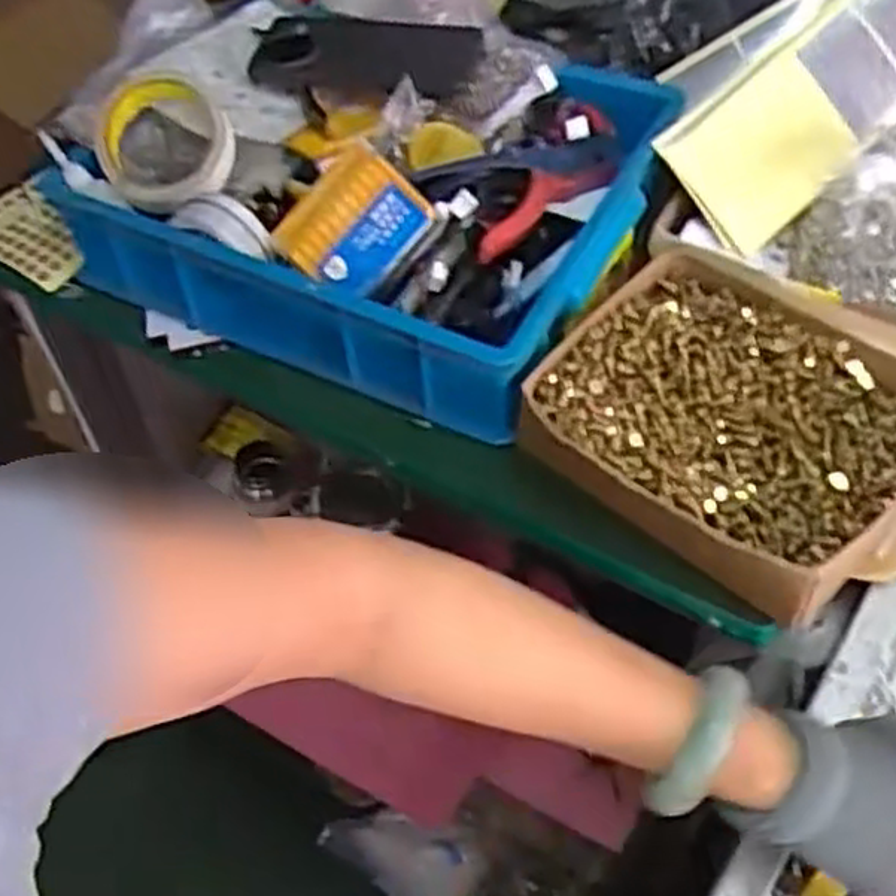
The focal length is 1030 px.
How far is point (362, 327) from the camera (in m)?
0.673
